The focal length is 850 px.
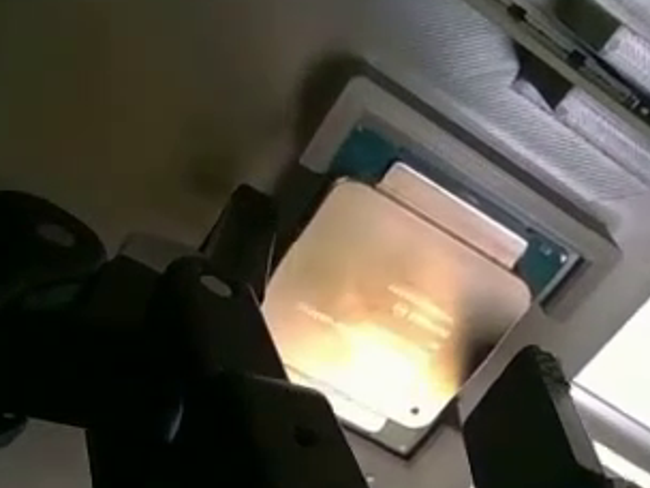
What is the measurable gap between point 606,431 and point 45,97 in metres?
0.137

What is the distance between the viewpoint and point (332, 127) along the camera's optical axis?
0.141 m

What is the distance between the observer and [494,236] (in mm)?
147

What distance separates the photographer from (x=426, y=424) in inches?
6.36

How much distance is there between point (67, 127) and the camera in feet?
0.500

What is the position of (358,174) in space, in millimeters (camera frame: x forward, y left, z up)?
(143, -6, 11)

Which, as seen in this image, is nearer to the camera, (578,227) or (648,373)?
(578,227)

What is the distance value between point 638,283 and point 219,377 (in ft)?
0.333

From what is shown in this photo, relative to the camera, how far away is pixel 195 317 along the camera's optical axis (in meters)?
0.105

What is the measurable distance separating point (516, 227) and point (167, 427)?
75 mm

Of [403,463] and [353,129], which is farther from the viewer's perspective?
[403,463]

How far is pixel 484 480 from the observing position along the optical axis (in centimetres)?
13.6

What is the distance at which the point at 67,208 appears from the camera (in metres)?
0.159

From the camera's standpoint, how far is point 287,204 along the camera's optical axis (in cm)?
15.6

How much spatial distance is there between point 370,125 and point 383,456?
7.1cm

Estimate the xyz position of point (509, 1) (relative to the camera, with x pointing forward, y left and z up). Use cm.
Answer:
(13.7, -2.9, 3.8)

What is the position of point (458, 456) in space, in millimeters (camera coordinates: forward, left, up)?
(179, -29, -46)

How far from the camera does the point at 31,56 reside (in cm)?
14.7

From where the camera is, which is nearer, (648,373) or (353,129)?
(353,129)

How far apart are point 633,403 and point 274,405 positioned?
0.123m

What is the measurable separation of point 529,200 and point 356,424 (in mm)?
54
